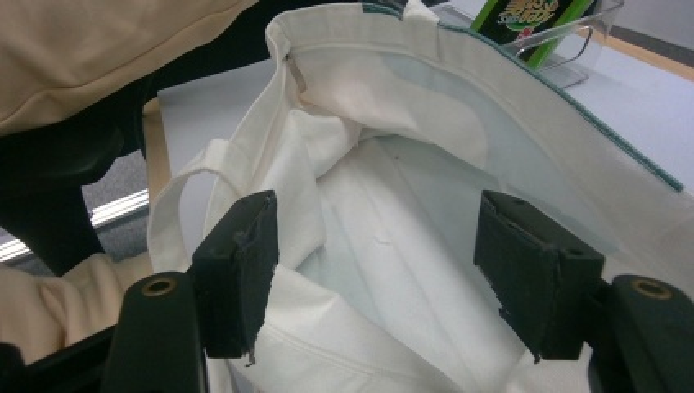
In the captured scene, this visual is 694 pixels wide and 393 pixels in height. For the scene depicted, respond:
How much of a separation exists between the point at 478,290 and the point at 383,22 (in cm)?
18.6

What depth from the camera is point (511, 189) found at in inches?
9.30

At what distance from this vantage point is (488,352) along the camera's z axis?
8.12 inches

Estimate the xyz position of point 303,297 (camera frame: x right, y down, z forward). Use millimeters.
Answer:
(-21, 50, 177)

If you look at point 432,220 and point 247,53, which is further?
point 247,53

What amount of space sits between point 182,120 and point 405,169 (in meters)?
0.272

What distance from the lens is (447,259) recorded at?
0.821ft

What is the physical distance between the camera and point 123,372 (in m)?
0.048

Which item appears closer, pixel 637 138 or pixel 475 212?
pixel 475 212

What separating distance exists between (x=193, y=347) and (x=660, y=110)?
432 mm

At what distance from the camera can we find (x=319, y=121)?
28.6 centimetres

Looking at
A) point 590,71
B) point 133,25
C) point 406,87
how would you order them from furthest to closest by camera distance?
1. point 590,71
2. point 133,25
3. point 406,87

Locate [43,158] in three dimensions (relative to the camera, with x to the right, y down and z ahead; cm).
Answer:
(-30.3, -3.8, 35.3)

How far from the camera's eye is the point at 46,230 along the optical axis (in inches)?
16.32

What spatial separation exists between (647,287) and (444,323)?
17.1 cm

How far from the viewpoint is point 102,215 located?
47.82 inches

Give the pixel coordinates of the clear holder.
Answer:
[573, 41]

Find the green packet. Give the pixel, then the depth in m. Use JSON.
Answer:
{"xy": [532, 25], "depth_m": 0.352}

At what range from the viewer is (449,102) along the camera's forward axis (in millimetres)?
238
